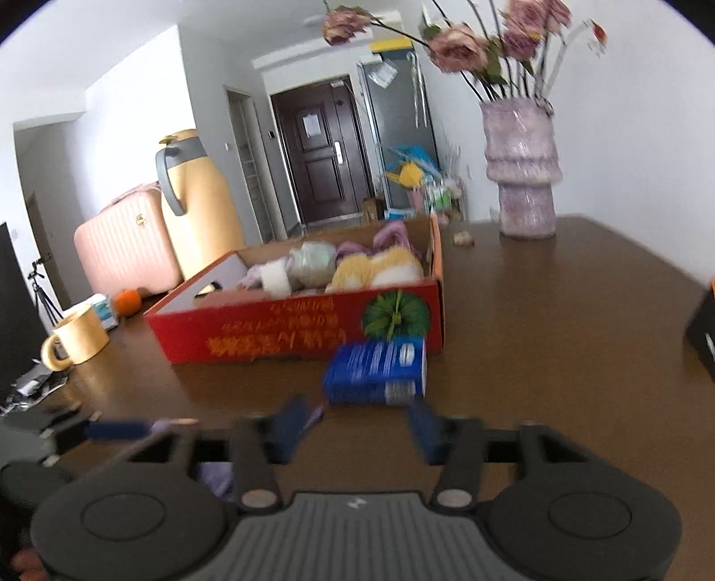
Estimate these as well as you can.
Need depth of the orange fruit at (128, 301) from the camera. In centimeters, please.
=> 56.8 cm
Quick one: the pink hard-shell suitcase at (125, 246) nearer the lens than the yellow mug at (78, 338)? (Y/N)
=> N
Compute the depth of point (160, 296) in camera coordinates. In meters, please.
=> 0.639 m
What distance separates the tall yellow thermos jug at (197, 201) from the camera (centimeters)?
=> 49.7 cm
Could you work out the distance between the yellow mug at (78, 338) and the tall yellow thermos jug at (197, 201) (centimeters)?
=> 32.1 cm
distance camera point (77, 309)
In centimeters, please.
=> 50.1 cm
